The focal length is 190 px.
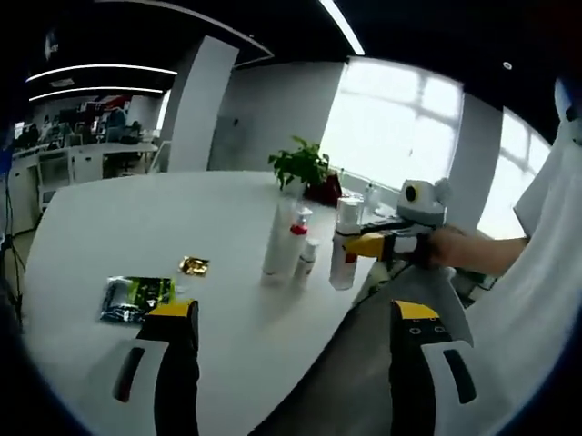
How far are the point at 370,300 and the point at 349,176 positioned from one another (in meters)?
2.286

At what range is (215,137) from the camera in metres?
3.512

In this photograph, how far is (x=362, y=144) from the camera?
2.310 m

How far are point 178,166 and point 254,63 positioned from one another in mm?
2474

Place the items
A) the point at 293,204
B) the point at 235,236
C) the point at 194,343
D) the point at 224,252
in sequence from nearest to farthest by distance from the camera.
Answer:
the point at 194,343 → the point at 293,204 → the point at 224,252 → the point at 235,236

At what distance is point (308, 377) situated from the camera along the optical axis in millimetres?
222

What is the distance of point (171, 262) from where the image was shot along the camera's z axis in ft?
1.188

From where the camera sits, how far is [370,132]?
2.210m

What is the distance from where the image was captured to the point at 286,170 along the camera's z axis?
1.098 metres

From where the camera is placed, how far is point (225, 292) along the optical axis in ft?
1.123

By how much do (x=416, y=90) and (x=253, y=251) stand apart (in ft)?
8.967

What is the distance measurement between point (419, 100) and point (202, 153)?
329.0 centimetres

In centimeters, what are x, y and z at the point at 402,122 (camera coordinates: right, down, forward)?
(137.0, -121.9, 195.8)

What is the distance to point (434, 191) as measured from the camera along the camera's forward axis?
0.745 feet

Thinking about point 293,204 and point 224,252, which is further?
point 224,252

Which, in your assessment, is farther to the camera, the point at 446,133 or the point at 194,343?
the point at 446,133

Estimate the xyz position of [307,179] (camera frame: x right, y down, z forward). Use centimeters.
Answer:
(7.2, -21.5, 106.7)

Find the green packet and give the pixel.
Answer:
(135, 298)
